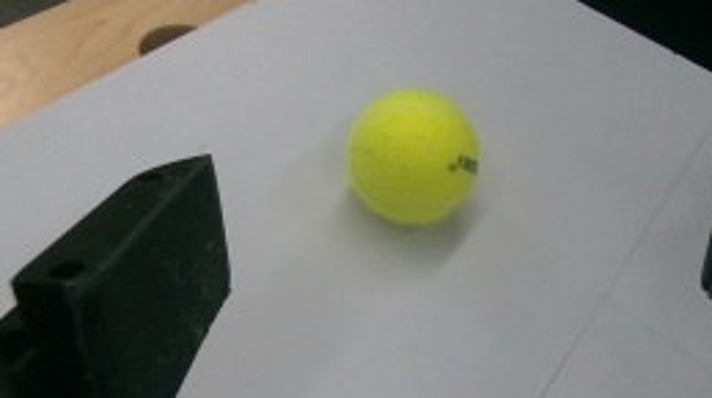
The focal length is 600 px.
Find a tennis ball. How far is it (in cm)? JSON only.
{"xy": [413, 138], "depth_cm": 27.0}
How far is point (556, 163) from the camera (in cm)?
36.8
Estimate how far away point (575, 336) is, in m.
0.29
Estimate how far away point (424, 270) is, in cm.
30.2
